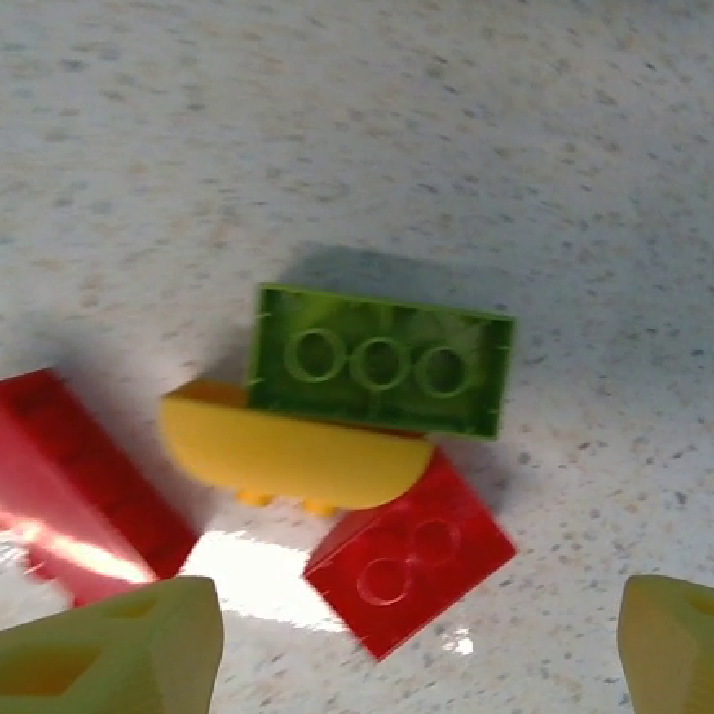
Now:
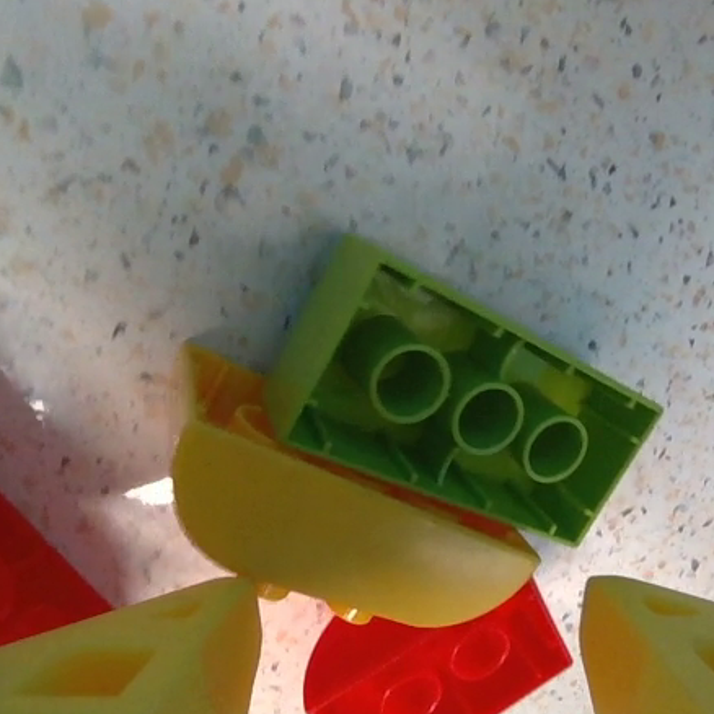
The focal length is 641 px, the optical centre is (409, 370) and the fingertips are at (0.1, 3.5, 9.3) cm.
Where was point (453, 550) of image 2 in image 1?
[375, 452]
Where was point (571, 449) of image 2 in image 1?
[459, 368]
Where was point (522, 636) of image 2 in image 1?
[467, 528]
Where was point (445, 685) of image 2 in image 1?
[412, 569]
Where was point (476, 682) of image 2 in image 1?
[437, 567]
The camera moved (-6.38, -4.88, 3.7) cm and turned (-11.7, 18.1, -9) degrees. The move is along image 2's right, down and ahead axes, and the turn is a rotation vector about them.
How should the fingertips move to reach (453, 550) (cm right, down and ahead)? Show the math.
Match in image 1: (375, 452)
Lens distortion: small
Corrected for the turn = (375, 452) rotated by (11.7, -18.1, 9) degrees = (159, 298)
Parallax in x = 159 - 453 = -294 px
Pixels from centre = 159 - 409 = -250 px
Depth = (focal length × move right - pixels from centre × move ahead) / parallax = (641 × (-6.38) - (-250) × 3.7) / (-294) = (-4089.58 - (-925)) / (-294) = -3164.58 / (-294) = 10.8 cm
Right of the camera = (x - centre x) × depth / focal length = (453 - 409) × 10.8 / 641 = 0.7 cm
Down from the camera = (y - centre y) × depth / focal length = (550 - 370) × 10.8 / 641 = 3.0 cm
Offset = (right, down, depth) - fingertips = (0.7, 3.0, 10.8) - (0.1, 3.5, 9.3) = (0.6, -0.5, 1.5) cm
Between the fingers? maybe
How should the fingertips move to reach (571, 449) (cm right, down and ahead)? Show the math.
Match in image 1: (459, 368)
Lens distortion: small
Corrected for the turn = (459, 368) rotated by (11.7, -18.1, 9) degrees = (263, 225)
Parallax in x = 263 - 571 = -308 px
Pixels from centre = 263 - 409 = -146 px
Depth = (focal length × move right - pixels from centre × move ahead) / parallax = (641 × (-6.38) - (-146) × 3.7) / (-308) = (-4089.58 - (-540.2)) / (-308) = -3549.38 / (-308) = 11.5 cm
Right of the camera = (x - centre x) × depth / focal length = (571 - 409) × 11.5 / 641 = 2.9 cm
Down from the camera = (y - centre y) × depth / focal length = (449 - 370) × 11.5 / 641 = 1.4 cm
Offset = (right, down, depth) - fingertips = (2.9, 1.4, 11.5) - (0.1, 3.5, 9.3) = (2.8, -2.1, 2.2) cm
Between the fingers? no
